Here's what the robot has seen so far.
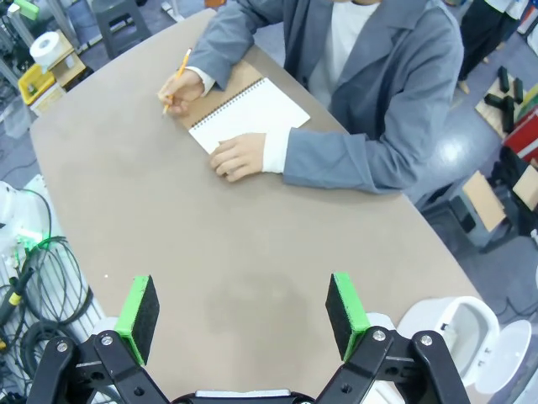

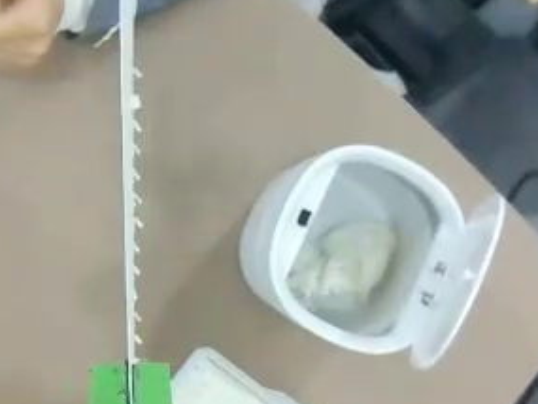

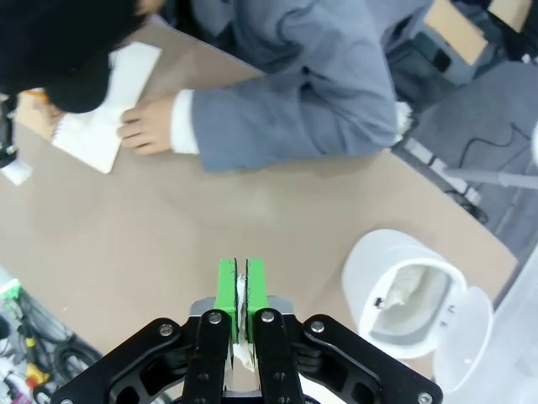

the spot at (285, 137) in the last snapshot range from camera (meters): 0.366
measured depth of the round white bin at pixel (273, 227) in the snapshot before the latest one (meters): 0.453
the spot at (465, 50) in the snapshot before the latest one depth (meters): 1.279
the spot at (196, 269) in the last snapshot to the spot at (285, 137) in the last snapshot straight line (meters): 0.246
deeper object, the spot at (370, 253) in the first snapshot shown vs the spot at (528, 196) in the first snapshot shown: spot at (528, 196) in the first snapshot shown
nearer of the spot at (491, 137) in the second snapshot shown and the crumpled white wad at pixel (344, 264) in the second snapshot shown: crumpled white wad at pixel (344, 264) in the second snapshot shown
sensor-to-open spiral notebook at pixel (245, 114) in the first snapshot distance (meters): 0.605
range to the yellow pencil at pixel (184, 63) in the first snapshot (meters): 0.546
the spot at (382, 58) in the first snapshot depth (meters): 0.476
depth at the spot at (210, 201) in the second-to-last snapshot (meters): 0.570
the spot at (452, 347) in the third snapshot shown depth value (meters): 0.276
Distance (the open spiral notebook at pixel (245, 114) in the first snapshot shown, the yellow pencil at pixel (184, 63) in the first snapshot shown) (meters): 0.165
